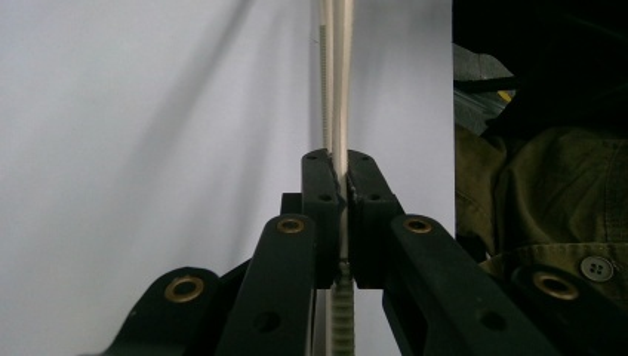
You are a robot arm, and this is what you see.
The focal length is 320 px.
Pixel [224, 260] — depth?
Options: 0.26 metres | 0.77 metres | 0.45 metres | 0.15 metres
0.15 metres
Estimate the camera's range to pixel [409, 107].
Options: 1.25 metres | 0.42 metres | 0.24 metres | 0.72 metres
0.24 metres
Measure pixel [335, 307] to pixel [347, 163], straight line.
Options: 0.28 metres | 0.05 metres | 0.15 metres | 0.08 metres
0.05 metres
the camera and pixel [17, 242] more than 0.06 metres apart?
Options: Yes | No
Yes
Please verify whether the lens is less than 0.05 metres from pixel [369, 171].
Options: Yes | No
No
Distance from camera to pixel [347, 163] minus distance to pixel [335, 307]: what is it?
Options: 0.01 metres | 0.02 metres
0.02 metres
